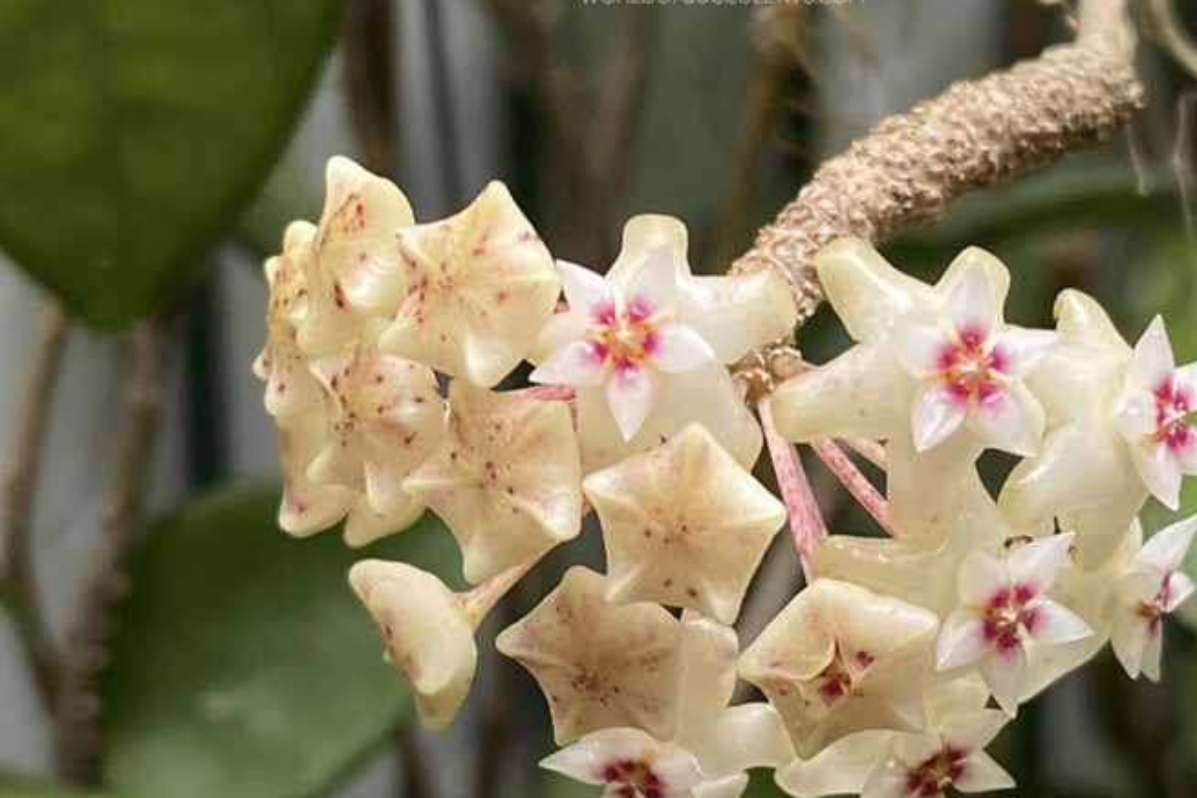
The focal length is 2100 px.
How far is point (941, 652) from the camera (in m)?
0.140
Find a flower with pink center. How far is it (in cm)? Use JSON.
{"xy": [972, 370], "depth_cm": 13.7}
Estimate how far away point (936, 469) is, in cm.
13.9
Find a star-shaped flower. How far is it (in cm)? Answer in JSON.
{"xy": [919, 377], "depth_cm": 13.6}
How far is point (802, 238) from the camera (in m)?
0.150
